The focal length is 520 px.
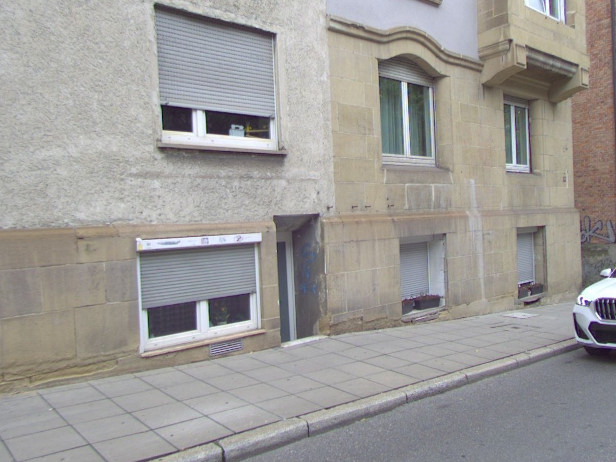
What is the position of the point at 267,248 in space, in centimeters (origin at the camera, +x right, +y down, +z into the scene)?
(-56, 24, 723)

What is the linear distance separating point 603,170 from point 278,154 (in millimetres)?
14986

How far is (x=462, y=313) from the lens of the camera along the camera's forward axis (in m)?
10.2

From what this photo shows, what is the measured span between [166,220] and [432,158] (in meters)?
5.92

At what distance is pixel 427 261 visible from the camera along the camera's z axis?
1025 cm

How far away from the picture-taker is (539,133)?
504 inches

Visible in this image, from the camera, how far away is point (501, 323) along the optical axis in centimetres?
943

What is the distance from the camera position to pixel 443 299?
33.3 feet

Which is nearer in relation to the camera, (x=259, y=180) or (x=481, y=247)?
(x=259, y=180)

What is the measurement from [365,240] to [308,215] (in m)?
1.11

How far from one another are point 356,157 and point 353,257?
1.59 m

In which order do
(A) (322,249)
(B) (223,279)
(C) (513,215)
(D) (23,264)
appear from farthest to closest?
(C) (513,215) → (A) (322,249) → (B) (223,279) → (D) (23,264)

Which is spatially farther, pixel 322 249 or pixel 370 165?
pixel 370 165

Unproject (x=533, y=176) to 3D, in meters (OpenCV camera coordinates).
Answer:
(5.31, -1.22, 12.29)

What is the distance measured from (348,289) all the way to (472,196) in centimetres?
399

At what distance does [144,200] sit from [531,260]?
9.95 m

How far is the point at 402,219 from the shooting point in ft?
29.9

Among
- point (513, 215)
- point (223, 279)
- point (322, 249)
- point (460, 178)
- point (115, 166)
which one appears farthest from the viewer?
point (513, 215)

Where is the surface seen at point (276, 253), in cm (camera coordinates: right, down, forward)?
(-45, 30, 731)

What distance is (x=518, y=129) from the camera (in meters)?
13.1

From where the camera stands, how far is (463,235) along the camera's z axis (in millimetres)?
10305

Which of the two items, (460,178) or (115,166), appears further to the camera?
(460,178)

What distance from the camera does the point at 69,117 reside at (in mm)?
5644
